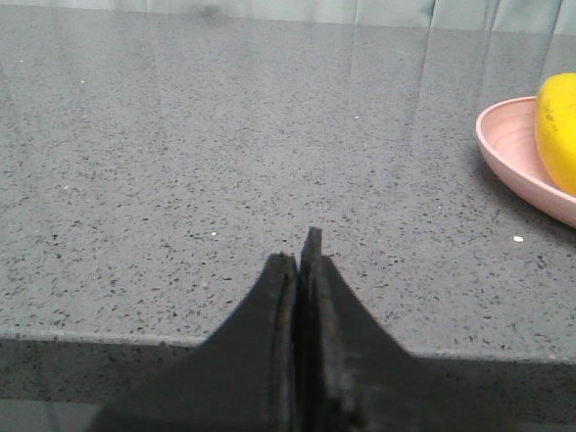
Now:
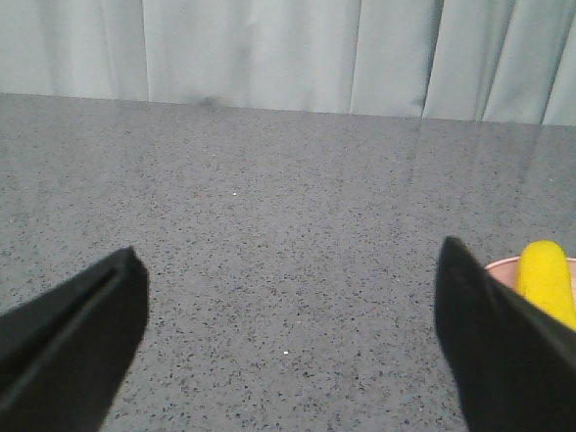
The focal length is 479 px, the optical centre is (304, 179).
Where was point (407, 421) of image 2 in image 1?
[428, 216]
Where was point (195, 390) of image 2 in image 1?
[205, 193]
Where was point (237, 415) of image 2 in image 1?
[250, 210]
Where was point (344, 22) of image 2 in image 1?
out of view
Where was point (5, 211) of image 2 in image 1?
[0, 78]
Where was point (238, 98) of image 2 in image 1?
[239, 8]
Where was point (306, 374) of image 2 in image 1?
[320, 185]
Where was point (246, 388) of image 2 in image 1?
[258, 193]
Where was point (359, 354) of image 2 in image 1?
[374, 173]
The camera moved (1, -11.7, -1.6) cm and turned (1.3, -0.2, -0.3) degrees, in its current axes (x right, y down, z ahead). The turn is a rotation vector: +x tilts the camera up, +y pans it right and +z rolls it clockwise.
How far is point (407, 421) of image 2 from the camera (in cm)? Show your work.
In image 1: (428, 216)
Lens distortion: small
Corrected for the turn = (428, 216) rotated by (-1.3, 0.2, 0.3) degrees = (430, 228)
Disparity in y = 228 - 421 = -193 px
Pixels from centre = 228 - 179 = 49 px
Depth = (focal length * move down - pixels from centre * move ahead) / disparity = (479 * (-11.7) - 49 * (-1.6)) / (-193) = (-5604.3 - (-78.4)) / (-193) = -5525.9 / (-193) = 28.6 cm
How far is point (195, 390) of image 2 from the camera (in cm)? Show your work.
In image 1: (205, 193)
Lens distortion: small
Corrected for the turn = (205, 193) rotated by (-1.3, 0.2, 0.3) degrees = (207, 203)
Disparity in y = 203 - 390 = -187 px
Pixels from centre = 203 - 179 = 24 px
Depth = (focal length * move down - pixels from centre * move ahead) / disparity = (479 * (-11.7) - 24 * (-1.6)) / (-187) = (-5604.3 - (-38.4)) / (-187) = -5565.9 / (-187) = 29.8 cm
